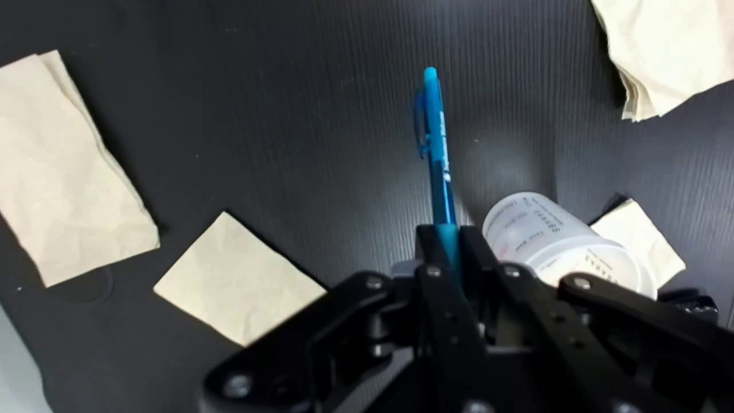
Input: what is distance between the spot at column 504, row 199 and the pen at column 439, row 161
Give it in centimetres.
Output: 18.5 centimetres
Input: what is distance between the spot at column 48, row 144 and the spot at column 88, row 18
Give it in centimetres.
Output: 9.9 centimetres
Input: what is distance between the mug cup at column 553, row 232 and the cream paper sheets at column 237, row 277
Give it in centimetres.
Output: 26.2 centimetres
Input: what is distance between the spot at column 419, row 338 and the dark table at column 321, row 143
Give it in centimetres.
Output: 24.3 centimetres
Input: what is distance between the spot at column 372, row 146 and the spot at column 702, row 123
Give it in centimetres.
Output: 26.2 centimetres
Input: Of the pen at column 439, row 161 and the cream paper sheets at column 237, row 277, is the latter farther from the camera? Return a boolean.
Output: True
